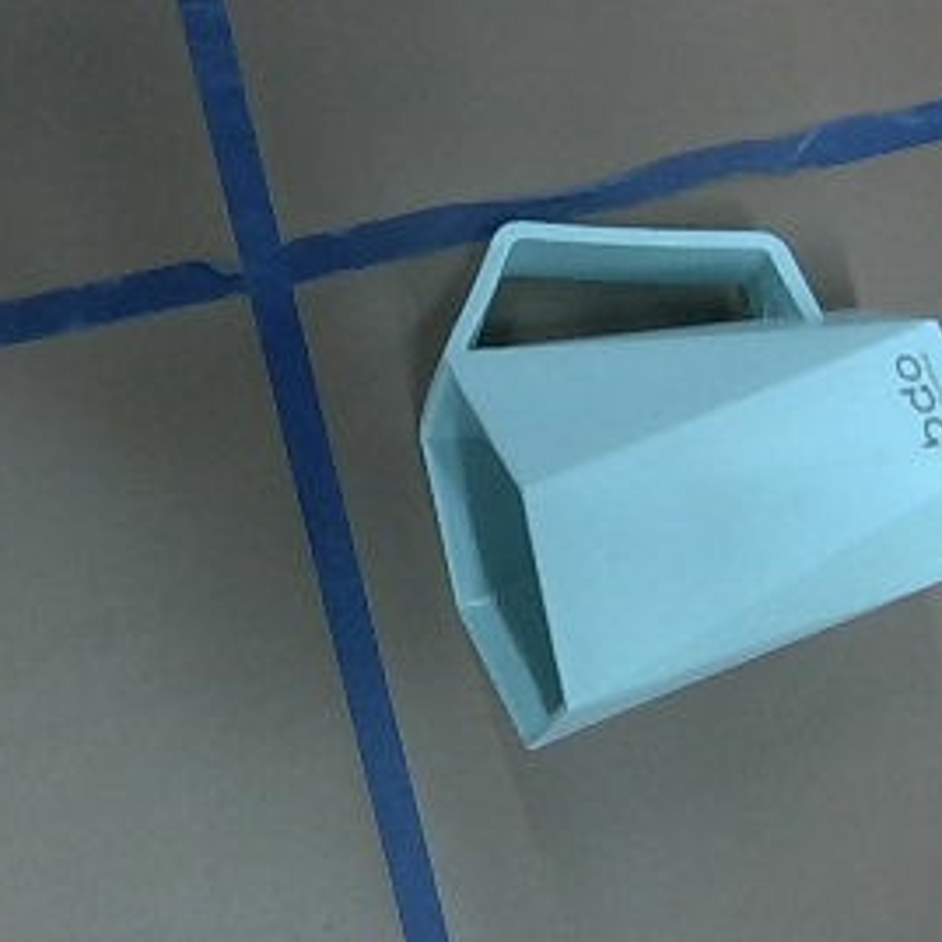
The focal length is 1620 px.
[request] Before I pick it up, is the cup wider than 50 mm?
[reply] Yes.
